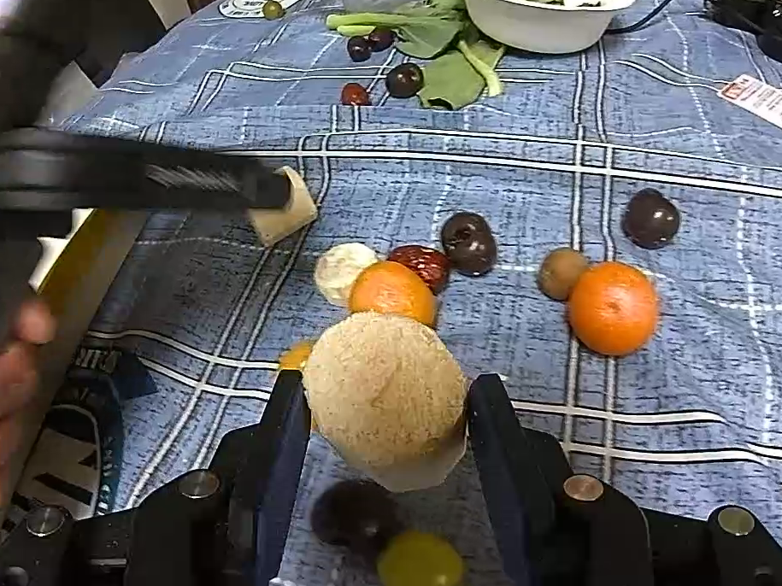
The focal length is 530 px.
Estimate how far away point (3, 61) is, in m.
0.096
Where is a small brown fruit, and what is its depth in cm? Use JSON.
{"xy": [561, 272], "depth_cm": 20.7}
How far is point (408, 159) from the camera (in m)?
0.285
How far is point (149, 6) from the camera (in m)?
1.255
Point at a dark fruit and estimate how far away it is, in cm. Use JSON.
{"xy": [352, 512], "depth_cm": 15.6}
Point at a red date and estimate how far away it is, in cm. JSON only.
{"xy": [423, 264], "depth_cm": 22.3}
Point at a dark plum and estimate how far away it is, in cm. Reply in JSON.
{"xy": [467, 243], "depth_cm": 22.3}
